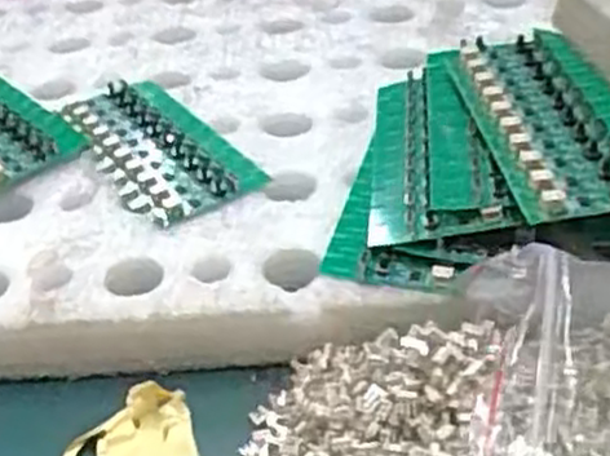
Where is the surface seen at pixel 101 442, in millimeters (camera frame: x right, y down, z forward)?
(-80, 85, 367)

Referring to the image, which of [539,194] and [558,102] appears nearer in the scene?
[539,194]

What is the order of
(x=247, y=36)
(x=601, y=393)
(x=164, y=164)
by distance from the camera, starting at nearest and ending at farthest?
1. (x=601, y=393)
2. (x=164, y=164)
3. (x=247, y=36)

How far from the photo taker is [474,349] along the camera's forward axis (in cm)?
37.3

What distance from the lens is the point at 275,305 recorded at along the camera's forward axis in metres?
0.389

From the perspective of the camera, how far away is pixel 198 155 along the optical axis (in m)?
0.474

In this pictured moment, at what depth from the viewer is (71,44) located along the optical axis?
612 millimetres

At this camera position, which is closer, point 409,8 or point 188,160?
point 188,160

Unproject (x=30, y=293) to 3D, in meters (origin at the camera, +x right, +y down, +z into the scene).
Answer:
(-0.120, 0.029, 0.405)

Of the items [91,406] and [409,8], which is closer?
[91,406]

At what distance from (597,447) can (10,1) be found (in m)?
0.520

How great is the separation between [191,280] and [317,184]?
0.085m

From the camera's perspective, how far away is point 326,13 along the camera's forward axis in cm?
61.9

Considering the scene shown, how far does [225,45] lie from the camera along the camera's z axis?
0.592 m

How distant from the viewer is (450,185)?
1.326 ft

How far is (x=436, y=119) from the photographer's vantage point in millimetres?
449

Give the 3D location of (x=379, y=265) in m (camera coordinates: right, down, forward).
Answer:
(0.031, 0.016, 0.399)

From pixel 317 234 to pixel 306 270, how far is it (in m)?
0.023

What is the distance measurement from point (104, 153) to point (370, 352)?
0.614 feet

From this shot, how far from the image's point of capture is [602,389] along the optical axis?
0.360 m

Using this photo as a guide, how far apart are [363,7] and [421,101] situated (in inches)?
6.86

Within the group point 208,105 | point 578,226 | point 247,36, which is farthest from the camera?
point 247,36

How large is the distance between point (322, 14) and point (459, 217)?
268 millimetres
